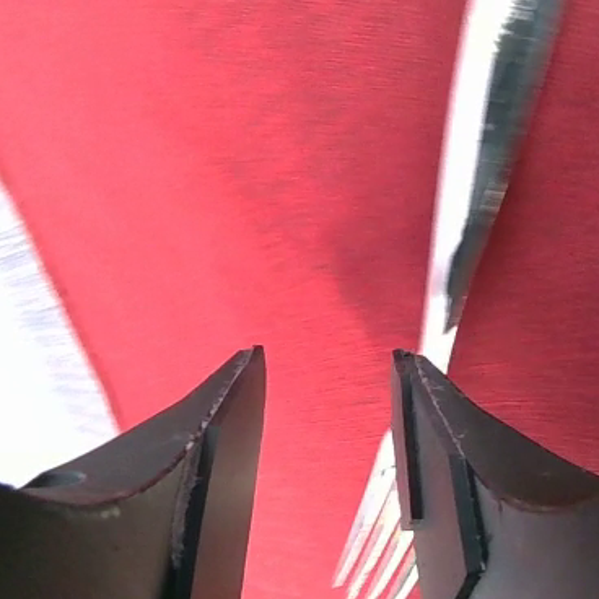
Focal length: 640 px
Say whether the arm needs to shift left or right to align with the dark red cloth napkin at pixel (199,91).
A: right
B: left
B

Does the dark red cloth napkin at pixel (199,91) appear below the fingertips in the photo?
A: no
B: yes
A

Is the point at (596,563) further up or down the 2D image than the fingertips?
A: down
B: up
A

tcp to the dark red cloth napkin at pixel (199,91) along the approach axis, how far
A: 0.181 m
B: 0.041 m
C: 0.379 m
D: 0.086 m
D

